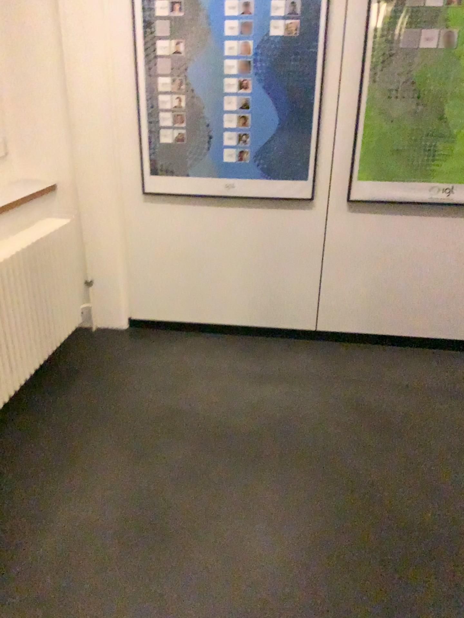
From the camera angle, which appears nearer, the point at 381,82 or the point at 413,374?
the point at 381,82

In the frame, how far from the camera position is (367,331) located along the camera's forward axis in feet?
9.83

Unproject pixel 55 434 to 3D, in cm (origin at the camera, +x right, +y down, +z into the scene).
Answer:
(-74, 56, 218)

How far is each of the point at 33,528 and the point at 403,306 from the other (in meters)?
2.15

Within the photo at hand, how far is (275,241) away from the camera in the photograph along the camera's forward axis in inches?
112

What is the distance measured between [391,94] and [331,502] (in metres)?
1.87

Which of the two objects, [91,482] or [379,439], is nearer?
[91,482]

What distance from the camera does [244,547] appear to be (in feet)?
5.49

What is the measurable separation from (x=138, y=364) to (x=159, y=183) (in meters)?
0.98

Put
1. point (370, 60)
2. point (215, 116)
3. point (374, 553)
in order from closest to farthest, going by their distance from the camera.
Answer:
1. point (374, 553)
2. point (370, 60)
3. point (215, 116)

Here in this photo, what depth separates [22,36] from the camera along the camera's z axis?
8.31 ft

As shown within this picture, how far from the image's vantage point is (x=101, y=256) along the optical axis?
9.82 feet

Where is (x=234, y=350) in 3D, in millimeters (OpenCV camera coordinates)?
(19, 270, 2900)

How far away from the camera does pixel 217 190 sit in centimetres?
276

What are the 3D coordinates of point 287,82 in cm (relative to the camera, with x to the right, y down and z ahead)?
(27, -107, 249)

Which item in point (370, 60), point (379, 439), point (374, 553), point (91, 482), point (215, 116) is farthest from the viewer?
point (215, 116)

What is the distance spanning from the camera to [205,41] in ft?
8.07

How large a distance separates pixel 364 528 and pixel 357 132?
1818 millimetres

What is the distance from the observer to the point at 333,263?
2.86 meters

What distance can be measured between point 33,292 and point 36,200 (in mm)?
587

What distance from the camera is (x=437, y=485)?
76.7 inches

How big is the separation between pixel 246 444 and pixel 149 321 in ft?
4.04

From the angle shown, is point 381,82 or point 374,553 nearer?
point 374,553
